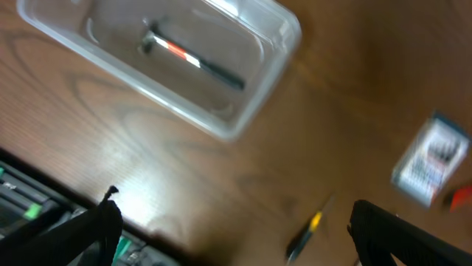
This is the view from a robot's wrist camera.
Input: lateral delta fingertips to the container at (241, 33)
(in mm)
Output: Right by 10 millimetres
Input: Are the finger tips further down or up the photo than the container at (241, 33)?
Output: Down
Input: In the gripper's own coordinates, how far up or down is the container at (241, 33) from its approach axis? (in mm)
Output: Up by 55 millimetres
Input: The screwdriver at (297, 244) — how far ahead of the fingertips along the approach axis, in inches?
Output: 9.5 inches
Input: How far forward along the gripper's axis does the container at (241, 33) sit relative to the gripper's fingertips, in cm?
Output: 36.4 centimetres
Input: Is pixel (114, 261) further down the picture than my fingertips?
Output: Yes
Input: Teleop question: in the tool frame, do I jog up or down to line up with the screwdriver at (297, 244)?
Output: Down
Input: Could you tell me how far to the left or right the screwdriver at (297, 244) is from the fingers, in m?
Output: Right by 0.115 metres
